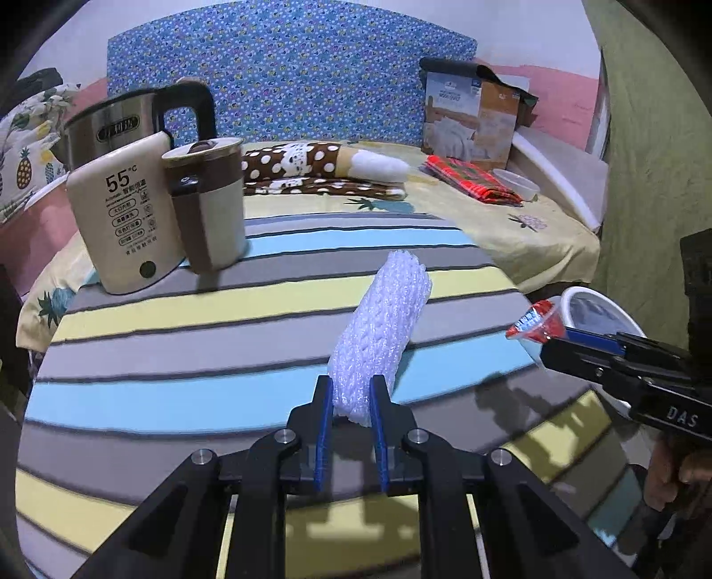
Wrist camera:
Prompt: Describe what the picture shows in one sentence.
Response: A black gripper holds a white, textured, elongated object over a striped surface with a kettle and a lidded mug on it, while a second gripper holds a red wrapper over a white bin and a bed stands behind.

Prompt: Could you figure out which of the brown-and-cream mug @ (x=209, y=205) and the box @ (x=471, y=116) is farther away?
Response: the box

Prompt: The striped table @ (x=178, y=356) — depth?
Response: 0.193 m

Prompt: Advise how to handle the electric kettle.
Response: Hold it by its black handle and keep it upright so that nothing spills.

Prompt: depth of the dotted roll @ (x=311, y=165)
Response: 0.625 m

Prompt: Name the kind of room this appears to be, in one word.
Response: Bedroom

